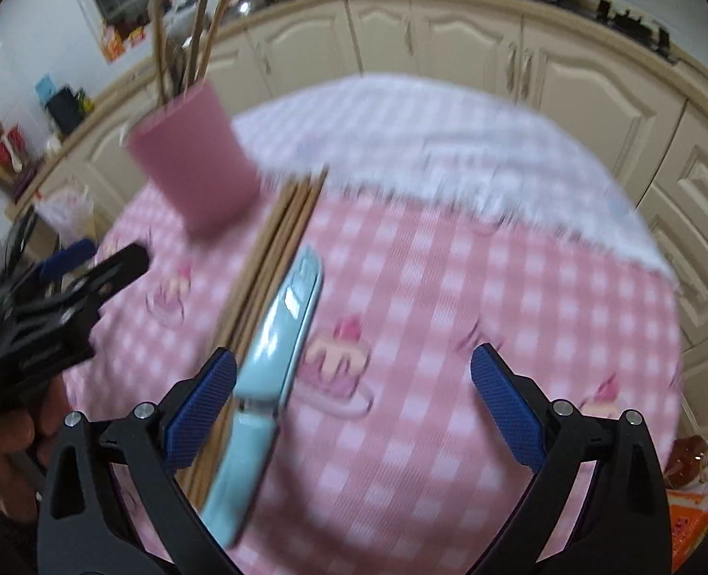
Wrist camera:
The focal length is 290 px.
Give the range difference of the pale blue case at column 276, row 334 relative to point column 456, row 458. I need it in millimeters. Just the number. 40
Distance between point column 353, row 505 and the pale blue case at column 276, row 334 please
I need it in millimeters. Just the number. 100
How far apart, point to point, are point column 322, row 32 and point column 382, row 95 in millimeters? Just the number. 998
